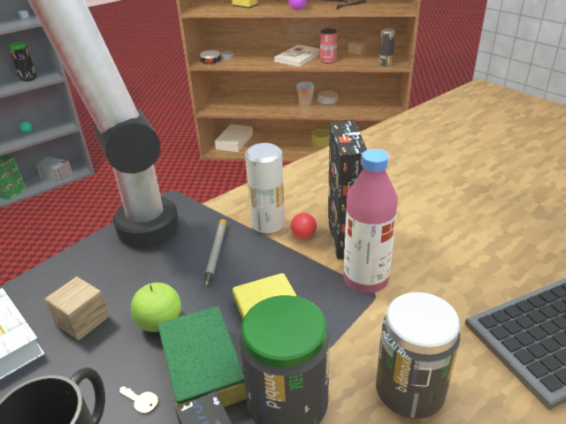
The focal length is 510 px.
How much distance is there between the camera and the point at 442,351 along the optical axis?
0.470 metres

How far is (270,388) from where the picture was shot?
47.0 centimetres

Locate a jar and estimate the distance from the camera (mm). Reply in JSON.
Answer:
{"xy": [286, 360], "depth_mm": 448}

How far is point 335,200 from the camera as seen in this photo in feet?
2.317

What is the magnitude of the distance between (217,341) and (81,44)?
0.381 m

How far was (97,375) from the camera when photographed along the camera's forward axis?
49.8 centimetres

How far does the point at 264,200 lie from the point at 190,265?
14.2 centimetres

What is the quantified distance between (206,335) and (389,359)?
8.26 inches

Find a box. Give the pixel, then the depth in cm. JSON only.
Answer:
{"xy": [342, 176], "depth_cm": 65.3}

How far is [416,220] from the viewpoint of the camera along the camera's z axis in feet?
2.640

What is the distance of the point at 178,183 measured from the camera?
2.166m

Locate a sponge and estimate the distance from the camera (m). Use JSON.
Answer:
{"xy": [202, 358], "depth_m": 0.558}

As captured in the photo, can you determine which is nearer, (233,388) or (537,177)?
(233,388)

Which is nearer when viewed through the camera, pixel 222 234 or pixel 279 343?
pixel 279 343

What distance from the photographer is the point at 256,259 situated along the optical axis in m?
0.743

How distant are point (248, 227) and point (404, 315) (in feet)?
1.201

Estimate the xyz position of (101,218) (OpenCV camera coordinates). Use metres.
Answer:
(-0.703, 0.026, 1.979)

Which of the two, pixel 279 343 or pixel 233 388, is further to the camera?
pixel 233 388

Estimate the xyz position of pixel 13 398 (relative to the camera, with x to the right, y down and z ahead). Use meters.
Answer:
(-0.234, 0.162, 0.444)

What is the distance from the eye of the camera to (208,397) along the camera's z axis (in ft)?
1.690
